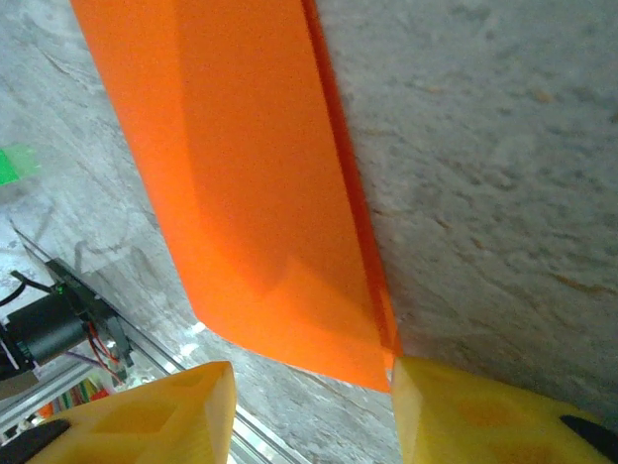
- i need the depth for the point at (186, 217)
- The point at (186, 217) sits about 0.13 m away.
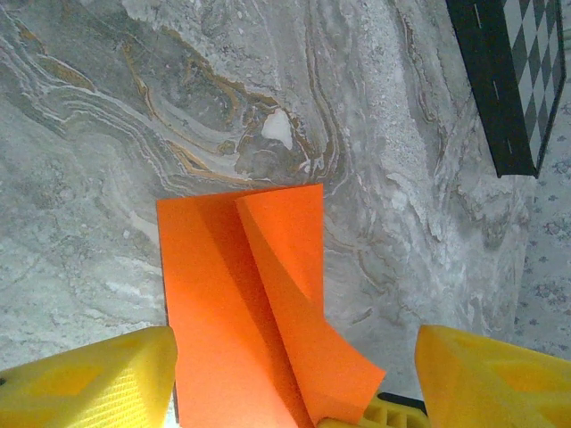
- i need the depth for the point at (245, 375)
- The point at (245, 375) sits about 0.18 m away.
